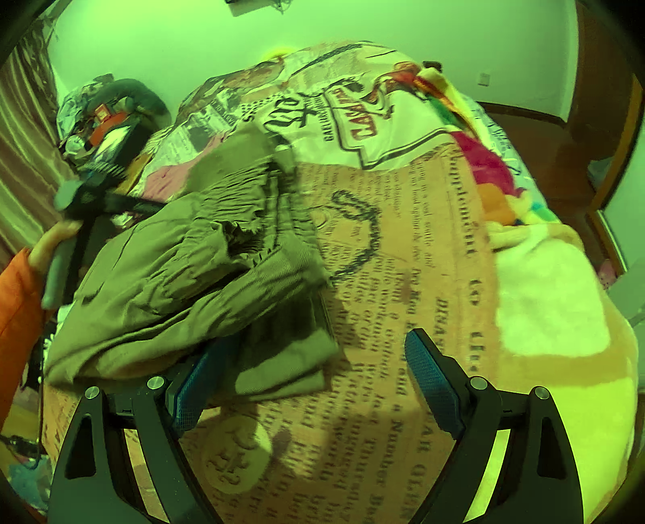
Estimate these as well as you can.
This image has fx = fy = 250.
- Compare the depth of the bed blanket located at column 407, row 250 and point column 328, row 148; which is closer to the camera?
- The bed blanket located at column 407, row 250 is closer.
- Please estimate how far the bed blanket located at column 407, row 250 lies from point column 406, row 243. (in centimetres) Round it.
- My estimate is 1 centimeter.
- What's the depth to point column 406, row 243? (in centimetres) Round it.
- Roughly 21 centimeters.
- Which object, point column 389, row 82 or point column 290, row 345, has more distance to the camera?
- I'd go with point column 389, row 82.
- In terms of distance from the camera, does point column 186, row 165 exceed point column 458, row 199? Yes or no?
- Yes
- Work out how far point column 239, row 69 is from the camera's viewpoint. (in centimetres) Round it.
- It's about 108 centimeters away.
